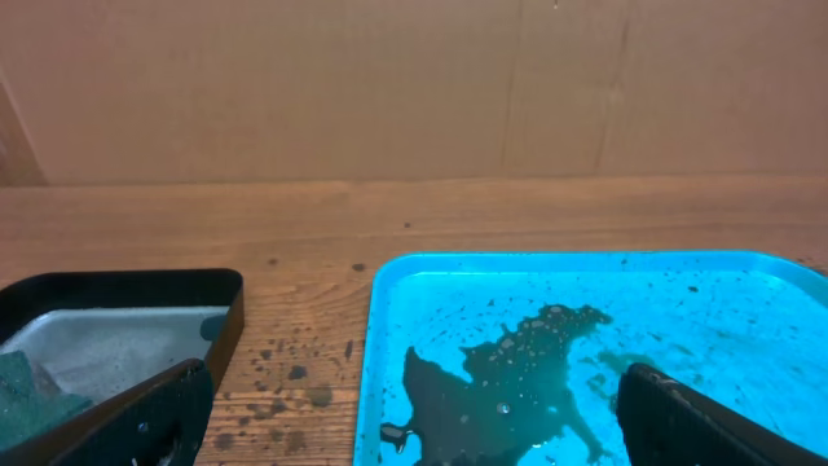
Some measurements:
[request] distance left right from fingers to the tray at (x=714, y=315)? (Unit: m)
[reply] 0.257 m right to line up with the tray at (x=714, y=315).
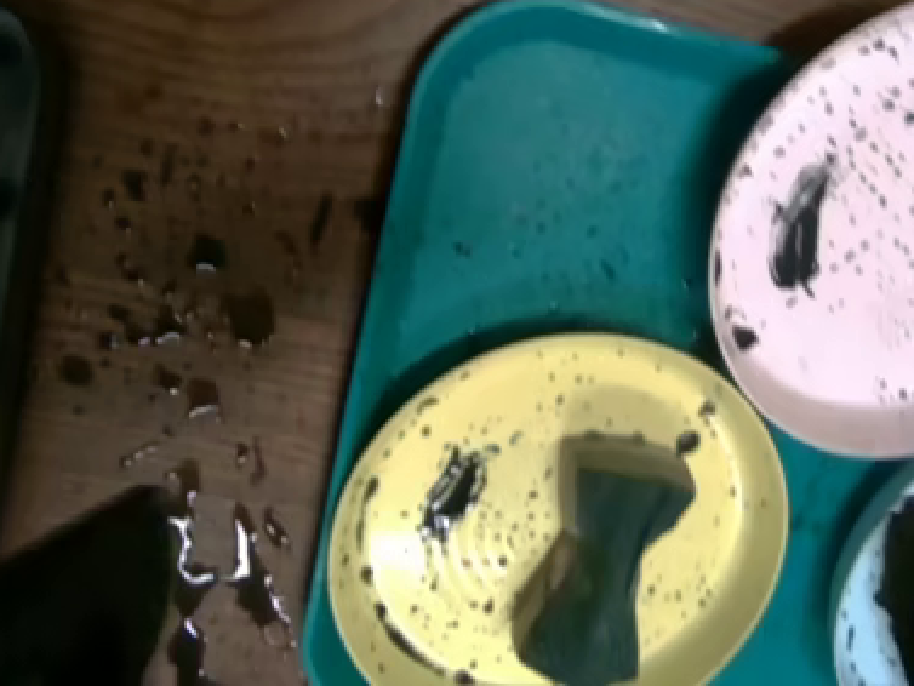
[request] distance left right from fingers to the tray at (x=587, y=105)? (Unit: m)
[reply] 0.022 m right to line up with the tray at (x=587, y=105).
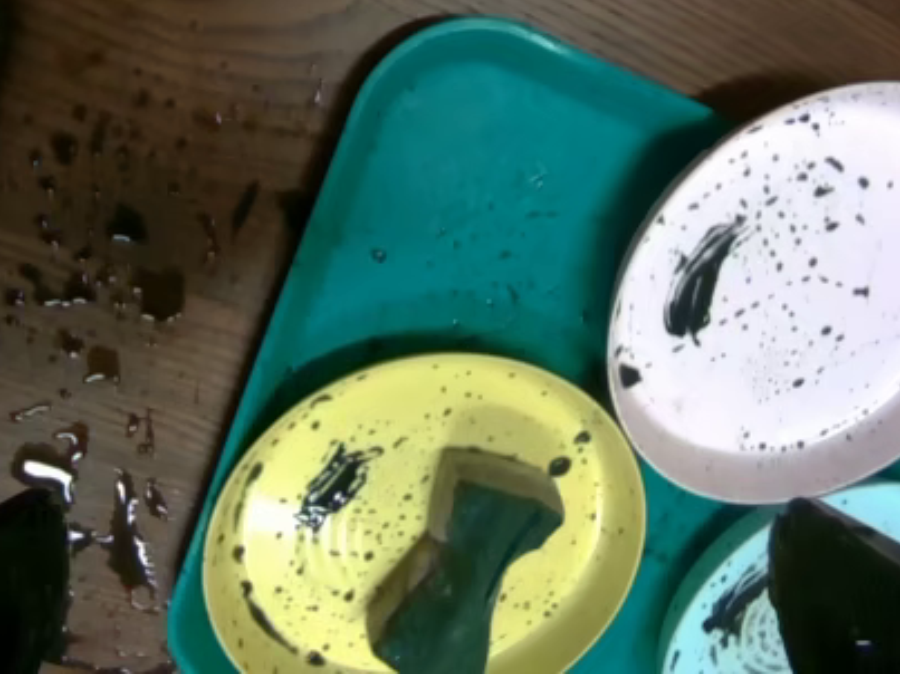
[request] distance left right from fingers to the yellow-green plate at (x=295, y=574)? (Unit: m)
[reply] 0.053 m left to line up with the yellow-green plate at (x=295, y=574).
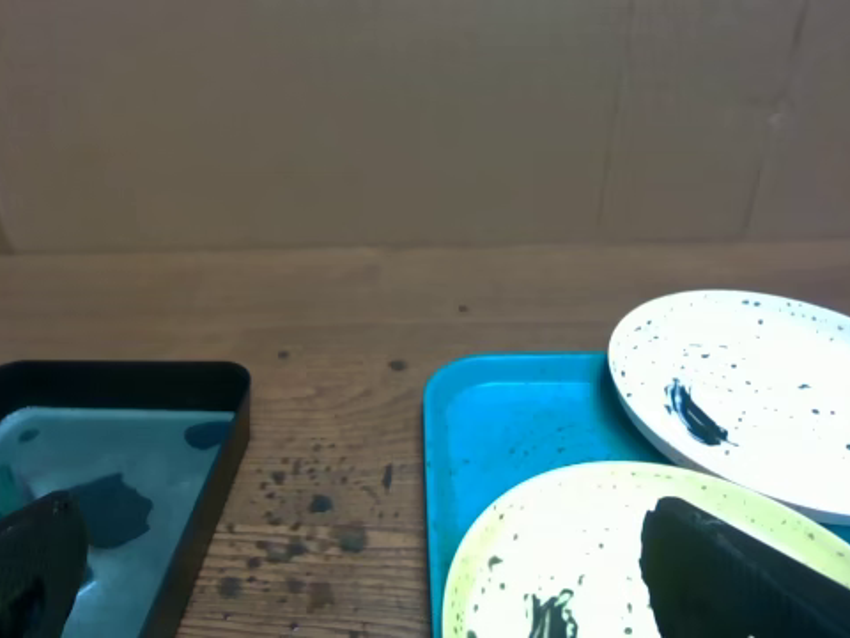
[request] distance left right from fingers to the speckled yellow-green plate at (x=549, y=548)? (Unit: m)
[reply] 0.090 m right to line up with the speckled yellow-green plate at (x=549, y=548).
